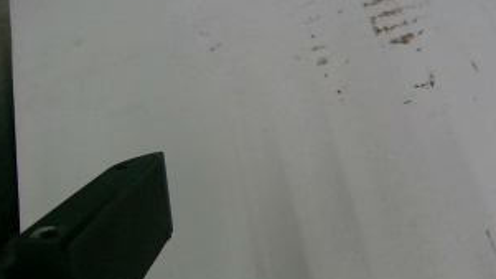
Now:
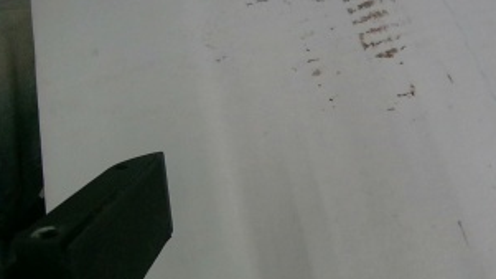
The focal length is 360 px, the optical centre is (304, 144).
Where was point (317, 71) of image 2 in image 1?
[323, 60]
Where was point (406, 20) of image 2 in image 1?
[423, 1]
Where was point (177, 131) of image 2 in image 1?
[166, 129]
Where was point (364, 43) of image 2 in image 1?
[377, 28]
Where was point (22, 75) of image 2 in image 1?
hidden
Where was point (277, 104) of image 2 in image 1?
[278, 98]
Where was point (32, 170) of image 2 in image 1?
hidden
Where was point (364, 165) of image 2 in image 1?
[378, 167]
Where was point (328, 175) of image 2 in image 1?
[336, 178]
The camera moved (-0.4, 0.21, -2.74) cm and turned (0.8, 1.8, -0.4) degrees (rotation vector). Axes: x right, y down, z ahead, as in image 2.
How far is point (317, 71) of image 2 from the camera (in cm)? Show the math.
Same point in image 1: (323, 60)
Lens distortion: small
Corrected for the turn = (323, 60) rotated by (-0.8, -1.8, 0.4) degrees = (312, 65)
Disparity in y = 65 - 71 = -6 px, too small to triangulate
Depth ≈ 25.1 cm
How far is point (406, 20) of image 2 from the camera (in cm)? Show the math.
Same point in image 1: (423, 1)
Lens distortion: small
Corrected for the turn = (423, 1) rotated by (-0.8, -1.8, 0.4) degrees = (411, 9)
Disparity in y = 9 - 20 = -11 px
Pixels from centre = 9 - 144 = -135 px
Depth = (focal length × move down - pixels from centre × move ahead) / disparity = (360 × 0.21 - (-135) × (-2.74)) / (-11) = (75.6 - 369.9) / (-11) = -294.3 / (-11) = 26.8 cm
